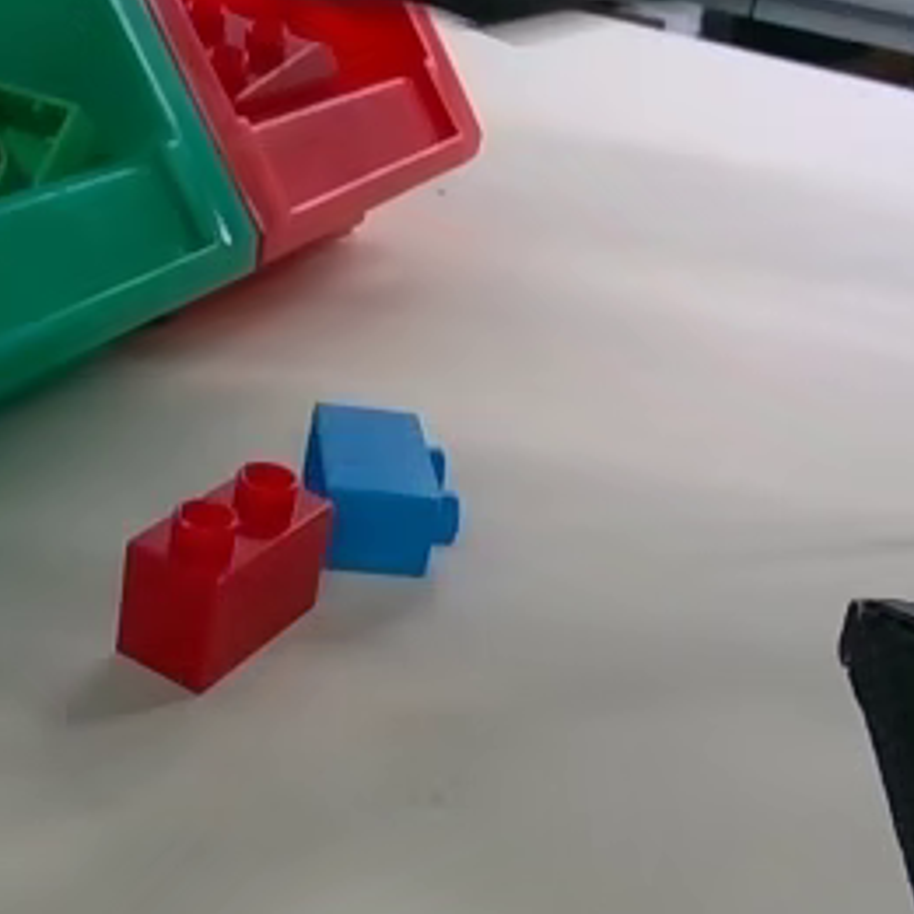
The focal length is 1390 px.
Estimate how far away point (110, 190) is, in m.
0.266
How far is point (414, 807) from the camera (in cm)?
19.3
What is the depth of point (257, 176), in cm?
30.4
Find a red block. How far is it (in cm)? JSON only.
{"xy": [225, 572], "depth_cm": 20.3}
